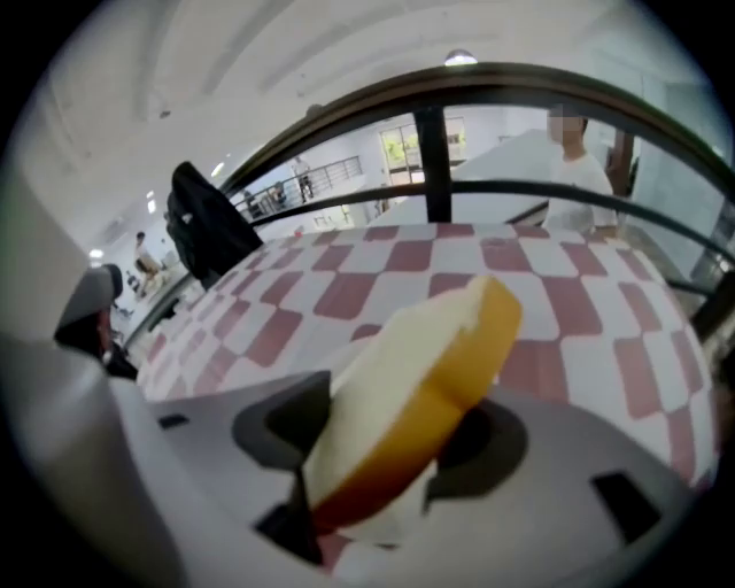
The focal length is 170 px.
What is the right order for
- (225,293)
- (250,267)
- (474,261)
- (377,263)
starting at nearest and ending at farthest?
(474,261)
(377,263)
(225,293)
(250,267)

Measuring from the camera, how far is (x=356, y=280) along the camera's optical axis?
0.785 feet

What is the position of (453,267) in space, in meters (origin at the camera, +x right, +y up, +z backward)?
(0.105, 0.031, -0.208)

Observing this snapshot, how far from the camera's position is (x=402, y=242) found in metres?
0.280

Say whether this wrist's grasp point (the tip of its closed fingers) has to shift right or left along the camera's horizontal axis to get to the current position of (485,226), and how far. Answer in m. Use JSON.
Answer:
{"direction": "right", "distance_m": 0.202}

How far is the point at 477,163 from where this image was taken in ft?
3.931

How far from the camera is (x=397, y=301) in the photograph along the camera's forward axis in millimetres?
193

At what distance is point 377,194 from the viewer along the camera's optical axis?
40.4 cm

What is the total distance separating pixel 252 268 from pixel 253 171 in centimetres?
36.6

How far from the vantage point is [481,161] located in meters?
1.168

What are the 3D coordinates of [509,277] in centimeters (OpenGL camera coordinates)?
(16.2, 1.6, -17.1)

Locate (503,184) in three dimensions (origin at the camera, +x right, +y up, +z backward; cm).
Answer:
(27.5, 22.2, -27.2)

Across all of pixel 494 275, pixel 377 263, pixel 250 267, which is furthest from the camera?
pixel 250 267

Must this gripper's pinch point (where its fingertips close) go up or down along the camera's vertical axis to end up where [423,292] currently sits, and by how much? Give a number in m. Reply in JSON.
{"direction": "up", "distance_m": 0.052}

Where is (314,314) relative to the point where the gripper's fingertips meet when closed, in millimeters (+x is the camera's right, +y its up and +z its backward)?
(-65, 24, -108)

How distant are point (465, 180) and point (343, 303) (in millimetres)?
355

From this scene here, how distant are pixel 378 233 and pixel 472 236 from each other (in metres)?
0.171

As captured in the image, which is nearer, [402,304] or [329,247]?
[402,304]

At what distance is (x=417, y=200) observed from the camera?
1.654 meters

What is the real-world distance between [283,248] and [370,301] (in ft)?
1.129

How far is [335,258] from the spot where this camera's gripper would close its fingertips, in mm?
229

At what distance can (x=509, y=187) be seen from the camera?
0.885ft

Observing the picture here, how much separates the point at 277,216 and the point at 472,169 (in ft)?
5.446

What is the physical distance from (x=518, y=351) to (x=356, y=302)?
174 millimetres

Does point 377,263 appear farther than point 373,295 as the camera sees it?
Yes

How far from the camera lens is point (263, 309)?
9.90 inches

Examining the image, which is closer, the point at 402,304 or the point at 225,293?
the point at 402,304
